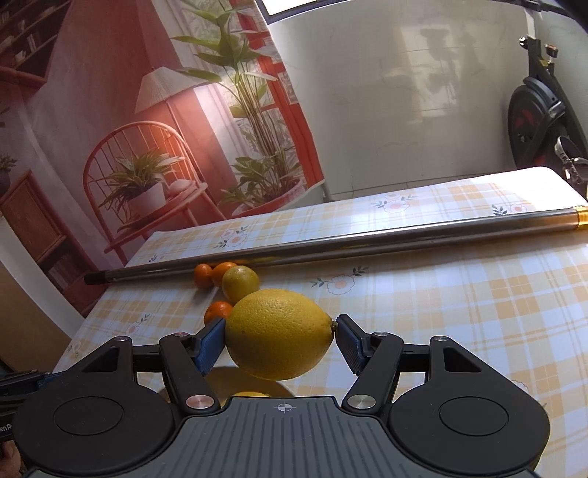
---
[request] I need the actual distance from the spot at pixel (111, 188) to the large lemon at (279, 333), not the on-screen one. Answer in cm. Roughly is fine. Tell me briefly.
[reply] ~96 cm
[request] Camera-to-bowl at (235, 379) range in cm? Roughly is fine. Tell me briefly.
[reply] 23 cm or so.
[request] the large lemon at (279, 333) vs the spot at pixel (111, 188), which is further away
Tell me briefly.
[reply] The spot at pixel (111, 188) is the more distant one.
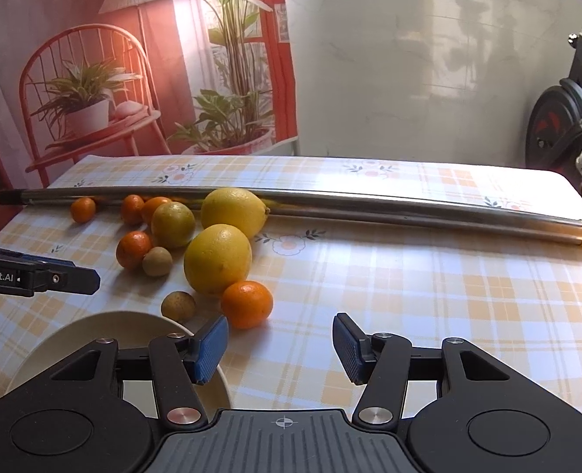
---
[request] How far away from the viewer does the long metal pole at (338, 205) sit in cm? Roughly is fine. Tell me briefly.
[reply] Roughly 32 cm.
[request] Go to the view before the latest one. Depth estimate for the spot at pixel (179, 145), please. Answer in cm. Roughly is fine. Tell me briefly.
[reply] Estimated at 88 cm.
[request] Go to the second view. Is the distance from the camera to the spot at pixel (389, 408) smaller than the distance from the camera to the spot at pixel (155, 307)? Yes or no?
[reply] Yes
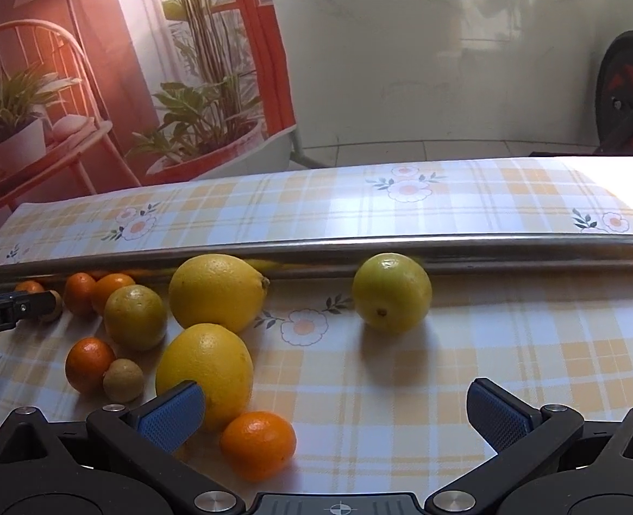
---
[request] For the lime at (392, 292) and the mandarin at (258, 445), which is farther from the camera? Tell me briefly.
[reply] The lime, it's more distant.
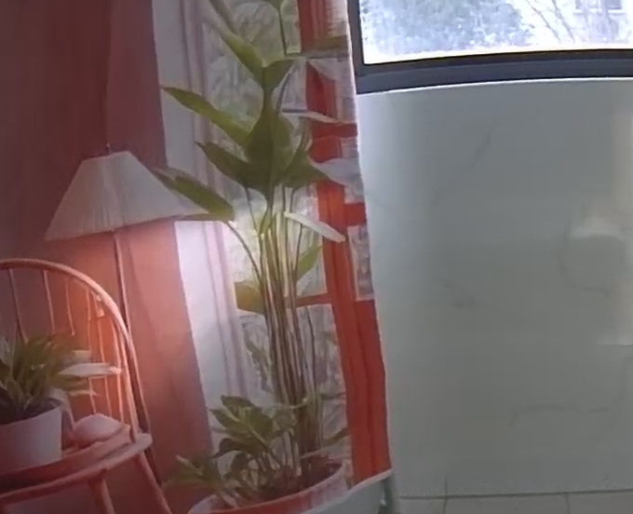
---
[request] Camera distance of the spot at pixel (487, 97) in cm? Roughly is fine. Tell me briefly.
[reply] Around 144 cm.
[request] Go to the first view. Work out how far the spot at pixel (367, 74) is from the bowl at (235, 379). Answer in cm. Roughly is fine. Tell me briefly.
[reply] Estimated: 131 cm.
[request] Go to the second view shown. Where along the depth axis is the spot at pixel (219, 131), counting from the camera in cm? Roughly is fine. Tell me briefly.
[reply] I'd say 106 cm.
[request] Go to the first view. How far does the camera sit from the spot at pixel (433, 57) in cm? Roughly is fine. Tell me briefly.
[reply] 86 cm or so.
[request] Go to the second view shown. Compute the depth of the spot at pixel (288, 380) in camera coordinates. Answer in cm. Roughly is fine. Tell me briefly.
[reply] Somewhere near 21 cm.
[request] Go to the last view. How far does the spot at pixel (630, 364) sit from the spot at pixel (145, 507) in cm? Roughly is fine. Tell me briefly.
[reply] Around 110 cm, point to point.
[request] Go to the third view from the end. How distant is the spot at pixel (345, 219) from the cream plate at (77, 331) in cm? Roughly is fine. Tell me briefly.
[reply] I'd say 27 cm.
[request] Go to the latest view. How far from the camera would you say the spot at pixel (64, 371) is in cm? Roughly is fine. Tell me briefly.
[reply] 108 cm from the camera.
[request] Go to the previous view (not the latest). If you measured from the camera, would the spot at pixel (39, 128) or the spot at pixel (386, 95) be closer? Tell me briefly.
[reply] That would be the spot at pixel (39, 128).
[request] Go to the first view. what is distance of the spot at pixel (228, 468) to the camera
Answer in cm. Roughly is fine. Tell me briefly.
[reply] The spot at pixel (228, 468) sits about 4 cm away.
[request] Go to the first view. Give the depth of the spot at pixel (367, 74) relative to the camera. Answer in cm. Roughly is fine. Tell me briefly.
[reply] 101 cm.
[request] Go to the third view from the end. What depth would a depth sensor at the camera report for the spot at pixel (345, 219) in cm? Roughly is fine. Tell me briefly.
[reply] 33 cm.
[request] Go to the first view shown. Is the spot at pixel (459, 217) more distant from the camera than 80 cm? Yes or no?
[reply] No
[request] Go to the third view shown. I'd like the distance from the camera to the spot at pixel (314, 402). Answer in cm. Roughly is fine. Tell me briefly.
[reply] 22 cm, roughly.
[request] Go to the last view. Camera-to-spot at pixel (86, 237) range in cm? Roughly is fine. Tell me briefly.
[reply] I'd say 109 cm.
